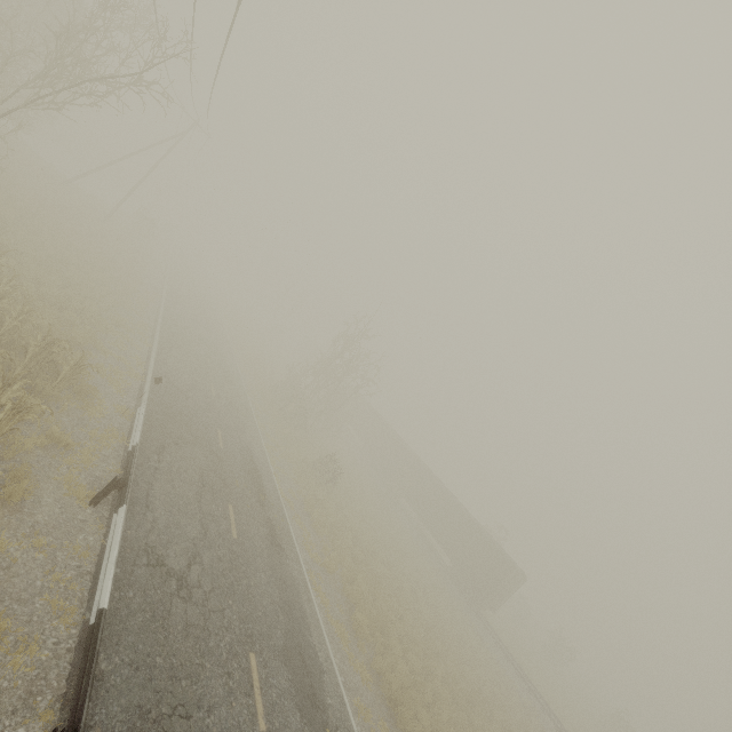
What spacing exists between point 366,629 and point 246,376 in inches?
859

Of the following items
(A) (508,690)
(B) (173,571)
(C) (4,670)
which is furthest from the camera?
(A) (508,690)

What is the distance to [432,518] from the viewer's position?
34438mm

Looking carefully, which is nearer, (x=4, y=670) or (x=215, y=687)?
(x=4, y=670)

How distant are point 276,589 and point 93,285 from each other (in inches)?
677

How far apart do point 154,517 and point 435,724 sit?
472 inches

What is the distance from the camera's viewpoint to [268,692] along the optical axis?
819 centimetres

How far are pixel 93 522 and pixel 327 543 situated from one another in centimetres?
1170

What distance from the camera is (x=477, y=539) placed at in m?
31.2

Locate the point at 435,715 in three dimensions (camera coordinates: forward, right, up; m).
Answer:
(13.55, 2.56, -12.94)

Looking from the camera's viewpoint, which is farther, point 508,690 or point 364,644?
point 508,690

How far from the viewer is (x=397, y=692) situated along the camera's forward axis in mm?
12070

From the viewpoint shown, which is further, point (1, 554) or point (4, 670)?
point (1, 554)

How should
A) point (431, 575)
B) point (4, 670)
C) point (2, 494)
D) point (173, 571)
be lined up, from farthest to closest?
point (431, 575)
point (173, 571)
point (2, 494)
point (4, 670)

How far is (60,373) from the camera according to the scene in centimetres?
988

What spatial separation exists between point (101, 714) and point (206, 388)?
51.4 feet

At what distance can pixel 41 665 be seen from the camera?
5648mm

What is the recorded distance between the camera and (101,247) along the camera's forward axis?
82.1ft

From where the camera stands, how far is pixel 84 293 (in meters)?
17.2

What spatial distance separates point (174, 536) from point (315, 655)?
530 cm

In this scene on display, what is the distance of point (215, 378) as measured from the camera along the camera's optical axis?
74.5 ft

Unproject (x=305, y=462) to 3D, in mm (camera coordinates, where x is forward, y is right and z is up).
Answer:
(24109, -3955, -6366)
